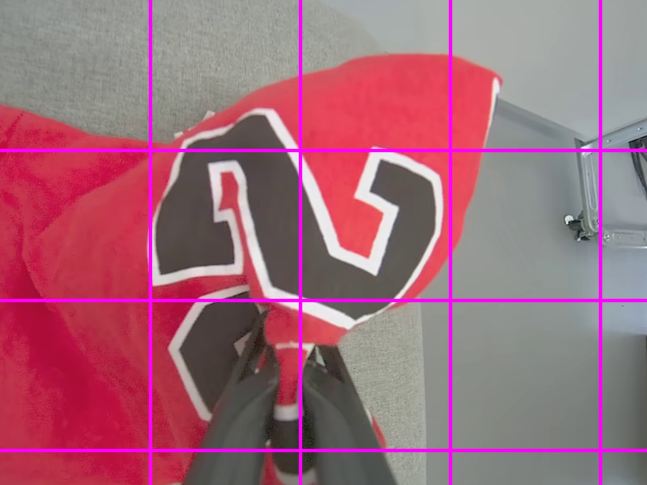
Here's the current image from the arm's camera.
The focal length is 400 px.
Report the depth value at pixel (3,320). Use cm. About 15.4 centimeters from the camera.
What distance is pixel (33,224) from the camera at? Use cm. It's roughly 16.6 centimeters from the lens.
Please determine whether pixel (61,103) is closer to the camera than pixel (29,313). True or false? False.
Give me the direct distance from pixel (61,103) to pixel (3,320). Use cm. Looks like 10.7 centimeters.
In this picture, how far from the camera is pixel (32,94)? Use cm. Maybe 17.9 centimeters.
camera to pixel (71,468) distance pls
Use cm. Maybe 15.7 centimeters.
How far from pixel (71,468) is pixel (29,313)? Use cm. I'd say 7.0 centimeters.
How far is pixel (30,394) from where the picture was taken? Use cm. That's 15.3 centimeters.
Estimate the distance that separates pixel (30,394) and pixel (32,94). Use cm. Roughly 14.0 centimeters in a straight line.
